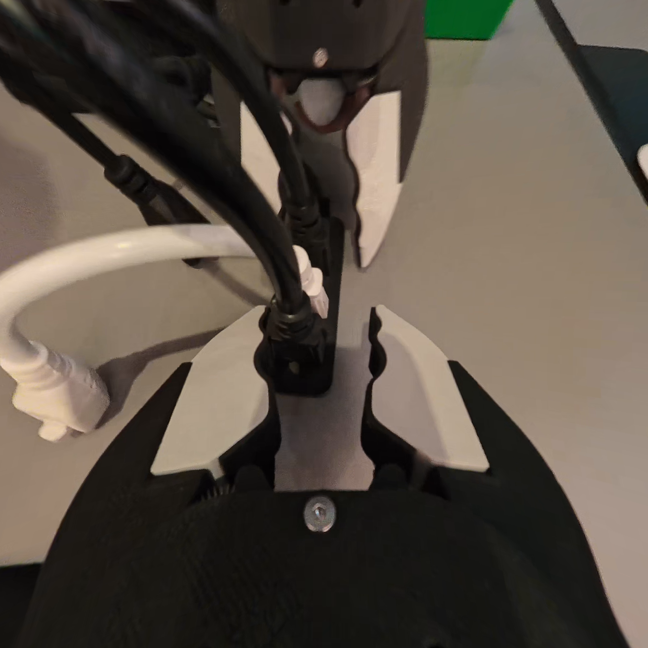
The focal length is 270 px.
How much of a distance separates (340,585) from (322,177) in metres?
0.248

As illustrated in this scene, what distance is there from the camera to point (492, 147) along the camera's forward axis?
0.256 metres

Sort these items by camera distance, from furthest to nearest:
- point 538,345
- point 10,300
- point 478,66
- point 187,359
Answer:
point 478,66 → point 538,345 → point 187,359 → point 10,300

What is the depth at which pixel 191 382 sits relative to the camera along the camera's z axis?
84 millimetres

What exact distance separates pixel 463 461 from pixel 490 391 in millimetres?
142

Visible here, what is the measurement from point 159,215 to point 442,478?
18.5 centimetres

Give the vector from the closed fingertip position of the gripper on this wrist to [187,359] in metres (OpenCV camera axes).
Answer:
(-0.086, 0.029, 0.027)

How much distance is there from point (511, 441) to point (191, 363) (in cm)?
9.6

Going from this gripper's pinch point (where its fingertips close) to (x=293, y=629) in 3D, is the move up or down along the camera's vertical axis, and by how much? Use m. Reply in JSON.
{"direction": "down", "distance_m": 0.049}

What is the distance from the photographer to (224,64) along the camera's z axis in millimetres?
65

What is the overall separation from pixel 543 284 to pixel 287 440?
222 mm

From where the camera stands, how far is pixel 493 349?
19.0cm

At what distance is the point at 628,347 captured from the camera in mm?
199

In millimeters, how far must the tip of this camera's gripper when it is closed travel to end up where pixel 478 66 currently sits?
354

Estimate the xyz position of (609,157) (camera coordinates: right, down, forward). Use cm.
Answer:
(27.6, -16.1, 26.4)

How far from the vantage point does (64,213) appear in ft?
0.652

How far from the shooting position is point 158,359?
17.1cm

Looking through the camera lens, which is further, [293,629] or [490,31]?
[490,31]

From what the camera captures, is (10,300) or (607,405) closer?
(10,300)

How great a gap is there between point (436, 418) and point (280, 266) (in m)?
0.058

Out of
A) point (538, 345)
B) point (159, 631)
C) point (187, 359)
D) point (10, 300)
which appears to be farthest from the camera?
point (538, 345)

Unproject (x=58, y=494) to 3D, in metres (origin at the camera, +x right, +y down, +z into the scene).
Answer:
(-0.141, 0.091, 0.144)

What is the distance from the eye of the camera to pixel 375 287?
0.199m

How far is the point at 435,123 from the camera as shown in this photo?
261 millimetres

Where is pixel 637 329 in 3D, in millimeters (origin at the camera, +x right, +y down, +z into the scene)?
(235, 4, 204)

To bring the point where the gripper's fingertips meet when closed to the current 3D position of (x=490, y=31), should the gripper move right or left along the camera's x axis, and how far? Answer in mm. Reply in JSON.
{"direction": "right", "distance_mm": 186}

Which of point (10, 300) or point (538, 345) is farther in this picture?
point (538, 345)
